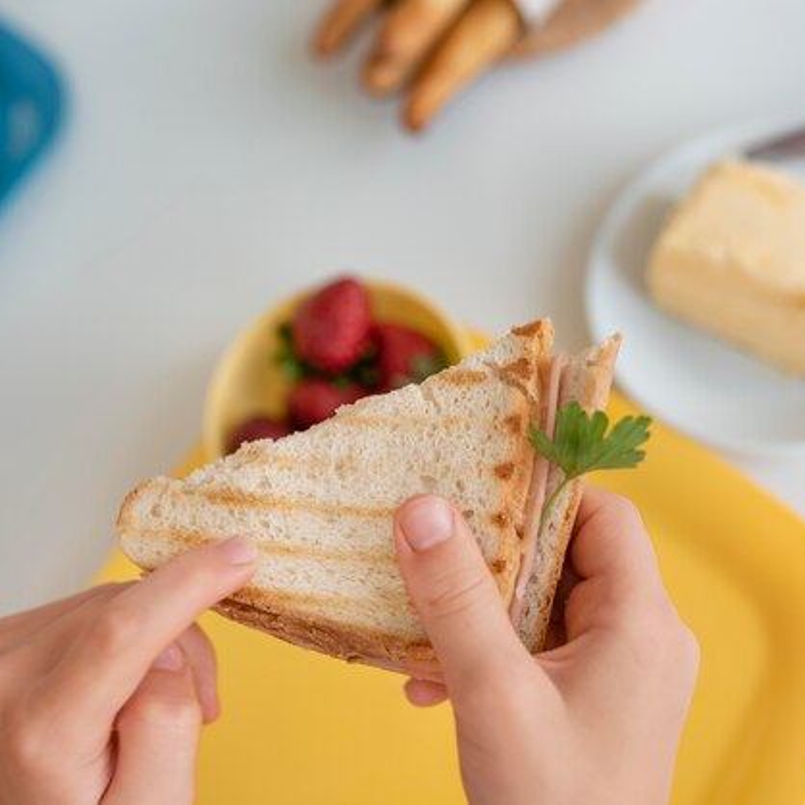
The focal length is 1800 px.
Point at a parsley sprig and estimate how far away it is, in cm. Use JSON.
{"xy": [588, 445], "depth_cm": 50.8}
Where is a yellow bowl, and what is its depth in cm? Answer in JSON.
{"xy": [264, 378], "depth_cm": 69.2}
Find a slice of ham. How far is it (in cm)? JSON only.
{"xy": [538, 490], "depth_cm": 53.7}
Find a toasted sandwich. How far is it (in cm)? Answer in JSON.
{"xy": [364, 486], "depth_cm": 54.7}
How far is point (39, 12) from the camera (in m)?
0.820
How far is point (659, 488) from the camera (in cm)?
67.0
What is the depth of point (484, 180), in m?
0.745
